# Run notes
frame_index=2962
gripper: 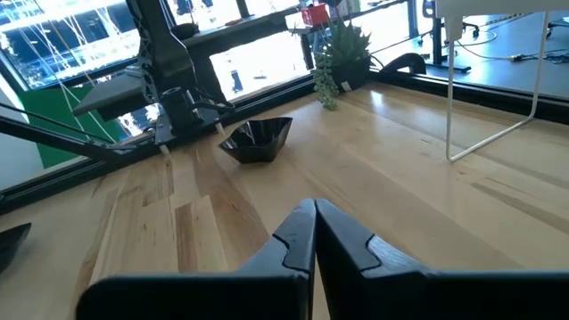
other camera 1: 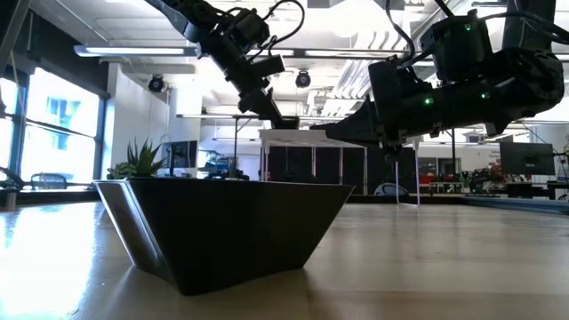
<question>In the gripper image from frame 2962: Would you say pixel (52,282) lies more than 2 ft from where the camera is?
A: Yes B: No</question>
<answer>B</answer>
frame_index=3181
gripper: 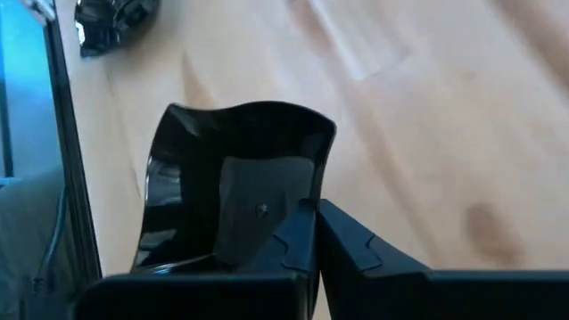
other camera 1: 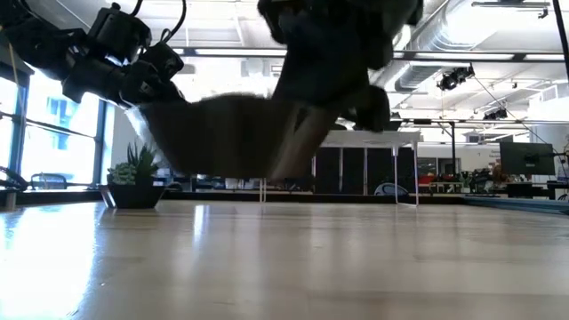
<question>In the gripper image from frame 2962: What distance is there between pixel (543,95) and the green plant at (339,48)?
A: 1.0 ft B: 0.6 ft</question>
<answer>A</answer>
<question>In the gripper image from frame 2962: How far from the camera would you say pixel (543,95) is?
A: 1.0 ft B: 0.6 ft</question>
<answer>A</answer>
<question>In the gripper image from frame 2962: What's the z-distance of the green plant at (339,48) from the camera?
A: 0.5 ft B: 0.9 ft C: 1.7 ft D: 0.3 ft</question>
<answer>C</answer>
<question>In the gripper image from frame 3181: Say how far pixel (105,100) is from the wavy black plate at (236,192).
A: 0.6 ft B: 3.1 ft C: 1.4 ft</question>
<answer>A</answer>
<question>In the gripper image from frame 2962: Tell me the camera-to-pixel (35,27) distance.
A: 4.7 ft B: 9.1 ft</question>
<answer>B</answer>
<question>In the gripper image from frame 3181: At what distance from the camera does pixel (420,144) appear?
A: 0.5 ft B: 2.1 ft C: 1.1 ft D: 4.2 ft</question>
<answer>A</answer>
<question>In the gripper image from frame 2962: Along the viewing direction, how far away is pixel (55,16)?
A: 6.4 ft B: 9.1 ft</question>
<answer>B</answer>
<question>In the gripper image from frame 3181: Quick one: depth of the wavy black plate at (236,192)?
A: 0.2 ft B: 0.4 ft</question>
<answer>B</answer>
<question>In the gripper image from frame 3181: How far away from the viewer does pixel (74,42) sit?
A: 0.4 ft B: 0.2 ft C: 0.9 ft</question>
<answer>C</answer>
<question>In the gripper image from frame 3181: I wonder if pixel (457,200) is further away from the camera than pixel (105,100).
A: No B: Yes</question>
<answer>A</answer>
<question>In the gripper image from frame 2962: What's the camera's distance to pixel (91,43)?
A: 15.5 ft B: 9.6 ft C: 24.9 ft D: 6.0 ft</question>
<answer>B</answer>
